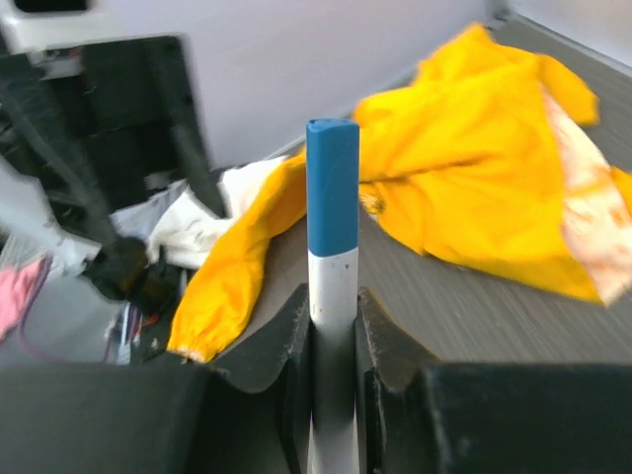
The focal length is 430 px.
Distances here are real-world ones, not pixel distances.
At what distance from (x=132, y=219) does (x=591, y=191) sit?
0.839 metres

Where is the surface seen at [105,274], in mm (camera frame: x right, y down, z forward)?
(-285, 51, 595)

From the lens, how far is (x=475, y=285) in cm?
46.8

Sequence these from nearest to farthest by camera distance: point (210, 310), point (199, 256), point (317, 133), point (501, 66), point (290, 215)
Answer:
point (317, 133), point (501, 66), point (210, 310), point (290, 215), point (199, 256)

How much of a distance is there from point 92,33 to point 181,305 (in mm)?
456

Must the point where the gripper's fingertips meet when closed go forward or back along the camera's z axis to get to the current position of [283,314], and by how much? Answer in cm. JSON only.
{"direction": "back", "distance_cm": 3.5}

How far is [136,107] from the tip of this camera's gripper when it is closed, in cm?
19.3

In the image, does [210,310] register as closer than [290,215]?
Yes

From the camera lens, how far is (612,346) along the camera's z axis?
0.366 m

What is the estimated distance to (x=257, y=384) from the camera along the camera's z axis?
0.223 feet

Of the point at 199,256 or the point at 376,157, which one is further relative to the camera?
the point at 199,256

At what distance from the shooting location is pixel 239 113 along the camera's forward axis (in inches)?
33.65

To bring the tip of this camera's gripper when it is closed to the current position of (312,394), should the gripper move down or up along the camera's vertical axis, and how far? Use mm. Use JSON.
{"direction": "down", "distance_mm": 21}

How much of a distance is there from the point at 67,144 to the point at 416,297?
380mm

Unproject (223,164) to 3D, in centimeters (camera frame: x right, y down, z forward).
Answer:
(-19.4, -15.4, 92.1)

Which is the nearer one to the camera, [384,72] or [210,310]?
[210,310]

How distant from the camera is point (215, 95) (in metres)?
0.822

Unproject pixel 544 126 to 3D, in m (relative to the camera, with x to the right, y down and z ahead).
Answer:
(0.272, -0.131, 0.492)

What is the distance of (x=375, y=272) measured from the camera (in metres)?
0.545

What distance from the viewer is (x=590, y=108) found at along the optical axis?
1.712ft

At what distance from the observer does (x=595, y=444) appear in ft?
0.095

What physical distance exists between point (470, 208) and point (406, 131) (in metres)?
0.143

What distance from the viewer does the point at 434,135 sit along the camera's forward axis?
0.533 metres

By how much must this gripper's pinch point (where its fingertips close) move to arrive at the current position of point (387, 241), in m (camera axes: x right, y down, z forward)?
(0.091, -0.014, 0.419)

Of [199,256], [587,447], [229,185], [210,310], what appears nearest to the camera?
[587,447]

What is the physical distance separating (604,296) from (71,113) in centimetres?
45.5

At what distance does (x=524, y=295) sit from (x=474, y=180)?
0.150 meters
